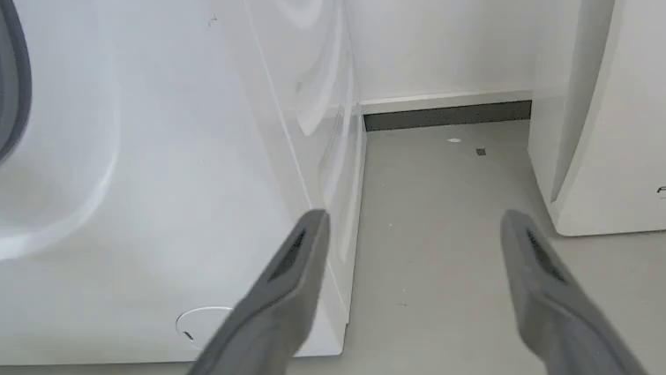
Between the washing machine at x=196, y=104 and the spot at pixel x=389, y=169, which is further from where the shot was taken?
spot at pixel x=389, y=169
From where this photo was taken, how far away is the spot at pixel x=1, y=307 in centimetres? Digits only.
50.8
Say which is nearer to the lens: the spot at pixel x=289, y=288 or the spot at pixel x=209, y=57.
spot at pixel x=289, y=288
please estimate depth for the spot at pixel x=160, y=205
Answer in centimetres. Digits only.
37.2
Is distance camera to the spot at pixel x=145, y=326 smaller than 96 cm?
Yes.
the spot at pixel x=73, y=204 further than 86 cm from cam
No.
